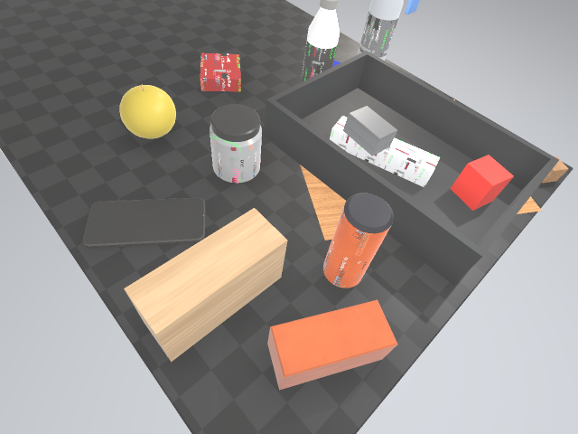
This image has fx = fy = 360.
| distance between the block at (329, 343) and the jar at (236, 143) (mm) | 284 |
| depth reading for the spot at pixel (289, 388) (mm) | 391 |
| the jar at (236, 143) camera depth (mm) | 494 |
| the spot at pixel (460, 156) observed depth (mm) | 646 |
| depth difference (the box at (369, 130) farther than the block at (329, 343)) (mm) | 181 |
